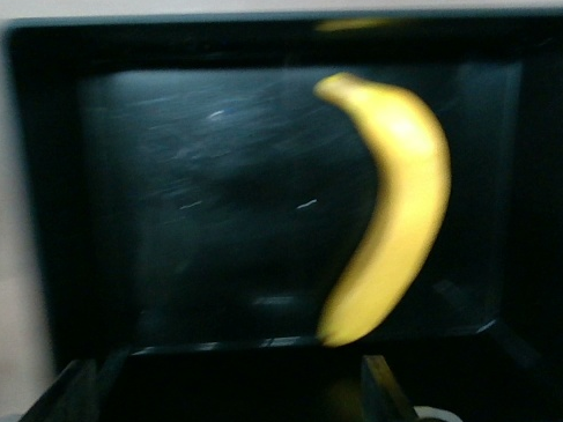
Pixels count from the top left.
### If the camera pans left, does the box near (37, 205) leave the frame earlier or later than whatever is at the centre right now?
later

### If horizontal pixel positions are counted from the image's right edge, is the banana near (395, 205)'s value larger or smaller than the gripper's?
smaller

